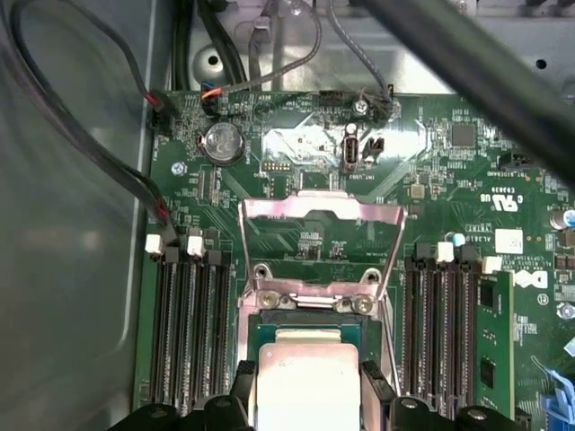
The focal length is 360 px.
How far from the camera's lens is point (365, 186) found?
0.182 metres

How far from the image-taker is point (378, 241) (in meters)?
0.179

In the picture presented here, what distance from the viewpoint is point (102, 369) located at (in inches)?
6.27

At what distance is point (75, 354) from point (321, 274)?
0.112 m

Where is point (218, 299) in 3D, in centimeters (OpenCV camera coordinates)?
(-3.5, 4.0, 17.9)

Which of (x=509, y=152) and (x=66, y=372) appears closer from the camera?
(x=66, y=372)

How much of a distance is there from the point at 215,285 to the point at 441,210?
4.74 inches

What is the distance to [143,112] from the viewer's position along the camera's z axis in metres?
0.185

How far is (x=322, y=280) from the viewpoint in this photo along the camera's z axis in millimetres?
179

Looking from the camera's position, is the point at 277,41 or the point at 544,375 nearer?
the point at 544,375

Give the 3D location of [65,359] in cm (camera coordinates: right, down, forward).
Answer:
(-8.5, 5.3, 13.4)

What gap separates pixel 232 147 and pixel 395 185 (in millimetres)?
86

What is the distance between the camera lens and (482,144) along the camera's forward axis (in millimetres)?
180

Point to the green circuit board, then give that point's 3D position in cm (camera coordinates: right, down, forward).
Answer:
(431,180), at (7.3, -2.0, 18.0)

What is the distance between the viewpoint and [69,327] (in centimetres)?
13.5

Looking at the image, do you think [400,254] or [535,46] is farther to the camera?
[535,46]

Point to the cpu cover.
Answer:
[315, 211]

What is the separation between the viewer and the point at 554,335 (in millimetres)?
169

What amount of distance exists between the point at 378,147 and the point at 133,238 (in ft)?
0.433
